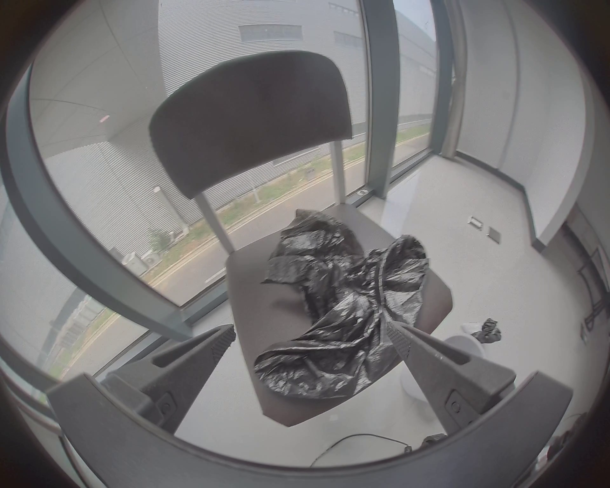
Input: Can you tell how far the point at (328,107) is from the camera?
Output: 269 mm.
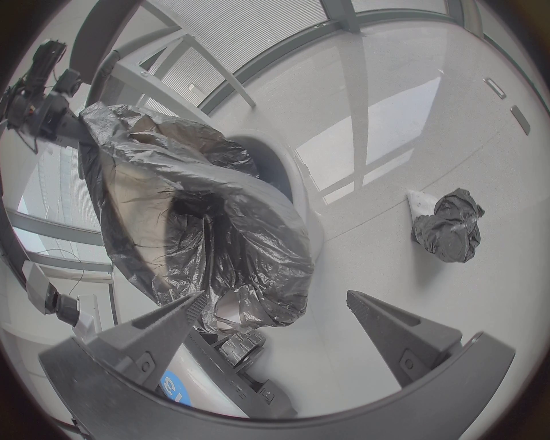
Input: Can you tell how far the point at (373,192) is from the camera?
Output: 288 mm.
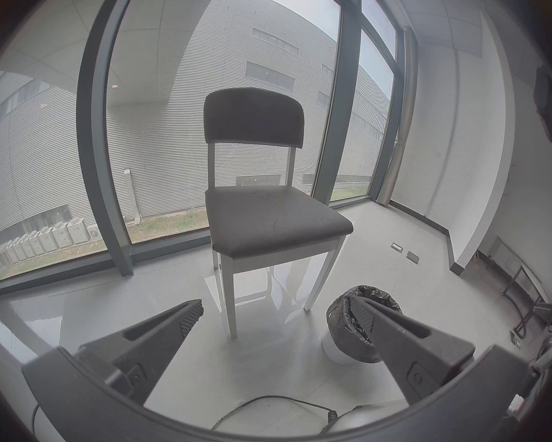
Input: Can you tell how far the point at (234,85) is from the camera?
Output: 671 mm.
